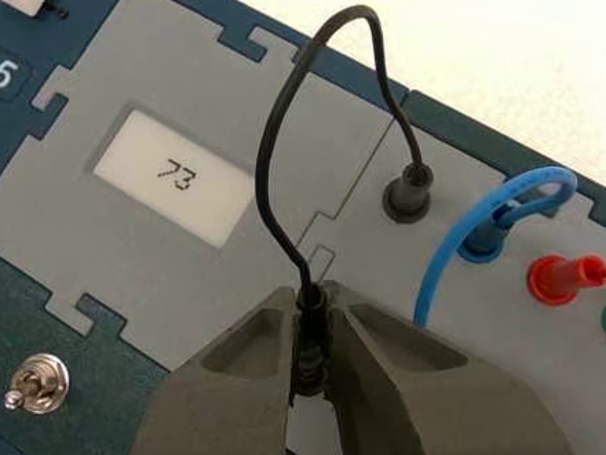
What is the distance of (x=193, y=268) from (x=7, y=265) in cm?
5.9

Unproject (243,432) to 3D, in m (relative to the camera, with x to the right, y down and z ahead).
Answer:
(-0.008, 0.025, 0.074)

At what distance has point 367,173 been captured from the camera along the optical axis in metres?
0.178

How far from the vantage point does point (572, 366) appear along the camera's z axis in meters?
0.166

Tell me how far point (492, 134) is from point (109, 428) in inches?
5.59

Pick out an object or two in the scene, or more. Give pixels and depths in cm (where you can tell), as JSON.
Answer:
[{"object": "small display", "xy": [176, 174], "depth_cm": 18.1}, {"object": "black wire", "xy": [357, 8]}]

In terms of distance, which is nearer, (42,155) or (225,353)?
(225,353)

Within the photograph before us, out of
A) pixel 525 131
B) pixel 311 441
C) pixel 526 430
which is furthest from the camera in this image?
pixel 525 131

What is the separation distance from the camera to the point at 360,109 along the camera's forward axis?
0.594 feet

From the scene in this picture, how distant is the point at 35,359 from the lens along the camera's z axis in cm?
17.2

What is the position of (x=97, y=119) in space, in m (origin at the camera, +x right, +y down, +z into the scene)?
(-0.067, -0.035, 0.185)

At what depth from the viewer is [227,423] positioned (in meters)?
0.075

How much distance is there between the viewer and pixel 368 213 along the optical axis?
176 millimetres

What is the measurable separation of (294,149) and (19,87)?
0.309ft

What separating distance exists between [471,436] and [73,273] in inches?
5.41

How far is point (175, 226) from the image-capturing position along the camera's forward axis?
17.9 centimetres

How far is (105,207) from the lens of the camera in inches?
7.10

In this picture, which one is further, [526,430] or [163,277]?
[163,277]
